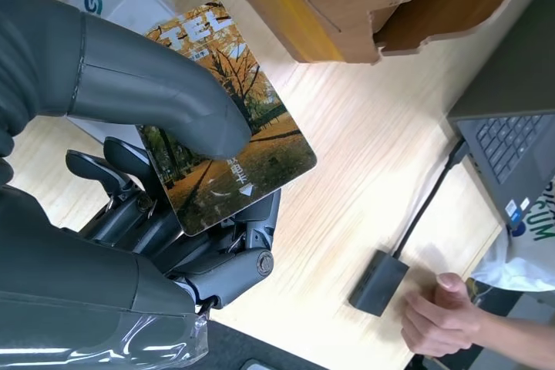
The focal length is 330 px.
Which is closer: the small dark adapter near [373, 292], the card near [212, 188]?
card
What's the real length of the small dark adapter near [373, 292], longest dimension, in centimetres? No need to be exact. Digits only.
7
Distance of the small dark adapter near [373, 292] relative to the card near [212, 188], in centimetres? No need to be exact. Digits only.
31
